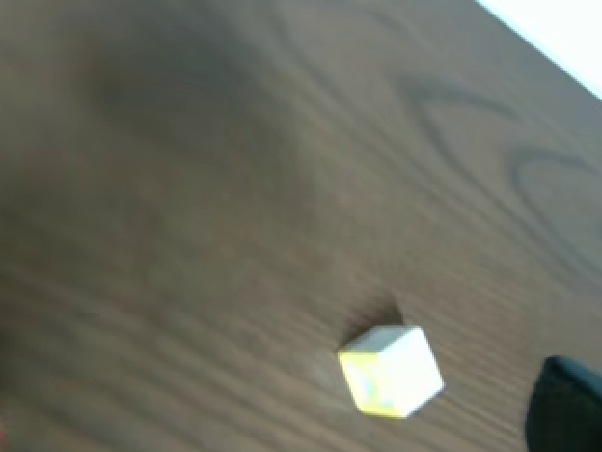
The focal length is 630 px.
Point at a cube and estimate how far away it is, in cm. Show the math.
Pixel: (388, 362)
Opposite edges: (349, 387), (432, 356)
Size in the image = sqrt((432 - 349)^2 + (387 - 356)^2) = 89 px
True size ≈ 4.2 cm
Distance from the camera = focal length * true size / size in the image = 630 * 4.2 / 89 = 29.7 cm
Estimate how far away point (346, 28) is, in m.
0.36
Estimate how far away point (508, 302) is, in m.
0.38
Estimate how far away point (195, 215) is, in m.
0.28
